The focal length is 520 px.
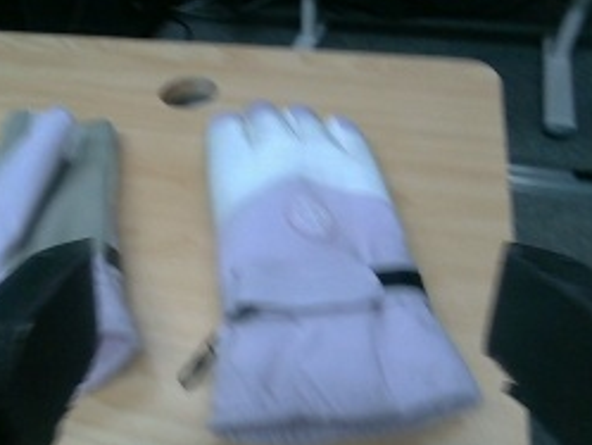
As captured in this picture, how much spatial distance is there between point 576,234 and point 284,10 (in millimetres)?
1300

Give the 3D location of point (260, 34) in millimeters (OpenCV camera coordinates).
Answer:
(-130, -657, 1839)

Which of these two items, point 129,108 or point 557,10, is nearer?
point 129,108

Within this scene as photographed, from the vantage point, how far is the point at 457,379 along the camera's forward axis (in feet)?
0.739

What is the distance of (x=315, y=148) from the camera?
32.5cm

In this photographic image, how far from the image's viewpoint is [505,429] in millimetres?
240

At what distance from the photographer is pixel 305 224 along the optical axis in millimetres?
278

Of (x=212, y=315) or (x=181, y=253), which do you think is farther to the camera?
(x=181, y=253)

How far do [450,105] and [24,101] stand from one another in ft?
1.176

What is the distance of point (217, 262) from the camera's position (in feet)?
1.011

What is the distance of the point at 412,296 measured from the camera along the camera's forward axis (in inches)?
9.95

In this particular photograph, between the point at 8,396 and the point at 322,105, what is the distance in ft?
1.272

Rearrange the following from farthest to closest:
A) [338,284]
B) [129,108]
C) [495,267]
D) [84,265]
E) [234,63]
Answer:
[234,63] > [129,108] > [495,267] > [338,284] > [84,265]

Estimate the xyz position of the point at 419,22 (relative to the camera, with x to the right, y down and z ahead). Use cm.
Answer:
(42.3, -69.4, 188.5)

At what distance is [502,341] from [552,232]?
1220 millimetres

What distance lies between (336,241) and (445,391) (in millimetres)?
91

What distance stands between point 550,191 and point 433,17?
91.4 cm

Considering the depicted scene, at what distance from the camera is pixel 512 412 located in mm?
245

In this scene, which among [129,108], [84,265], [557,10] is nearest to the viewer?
[84,265]

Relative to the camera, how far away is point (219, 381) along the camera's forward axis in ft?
0.741

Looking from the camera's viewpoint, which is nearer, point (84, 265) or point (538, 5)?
point (84, 265)

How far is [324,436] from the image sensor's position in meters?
0.226

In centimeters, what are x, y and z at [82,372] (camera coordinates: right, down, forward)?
(-3.5, 2.5, 8.0)
